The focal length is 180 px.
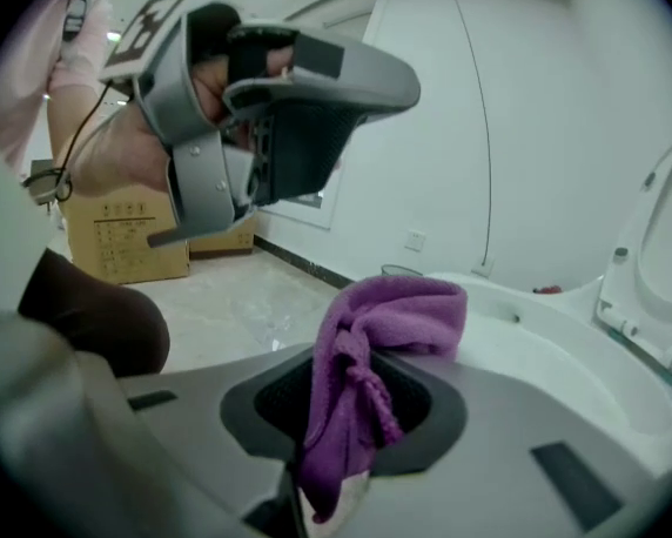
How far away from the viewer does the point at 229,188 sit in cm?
8.2

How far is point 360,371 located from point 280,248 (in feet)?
4.344

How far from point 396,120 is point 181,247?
127.7cm

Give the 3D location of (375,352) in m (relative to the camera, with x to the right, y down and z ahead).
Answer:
(0.021, 0.046, 0.091)

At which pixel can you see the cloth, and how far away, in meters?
[368,344], 0.093 meters

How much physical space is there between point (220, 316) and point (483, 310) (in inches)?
31.39

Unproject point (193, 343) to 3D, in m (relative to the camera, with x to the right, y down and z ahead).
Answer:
(-0.446, 0.239, 0.457)

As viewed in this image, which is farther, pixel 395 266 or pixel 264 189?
pixel 395 266

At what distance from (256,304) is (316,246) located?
545 millimetres

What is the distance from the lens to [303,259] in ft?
3.943

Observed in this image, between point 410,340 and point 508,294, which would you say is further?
point 508,294

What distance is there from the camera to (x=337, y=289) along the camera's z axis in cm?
107.5

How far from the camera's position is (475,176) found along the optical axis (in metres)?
0.597

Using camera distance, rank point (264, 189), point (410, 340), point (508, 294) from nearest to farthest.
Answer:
1. point (410, 340)
2. point (264, 189)
3. point (508, 294)

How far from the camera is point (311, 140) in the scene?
0.331ft

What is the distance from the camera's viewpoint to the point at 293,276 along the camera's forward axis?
1.097 metres

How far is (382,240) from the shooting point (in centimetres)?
91.2

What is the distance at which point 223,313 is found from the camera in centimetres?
63.4
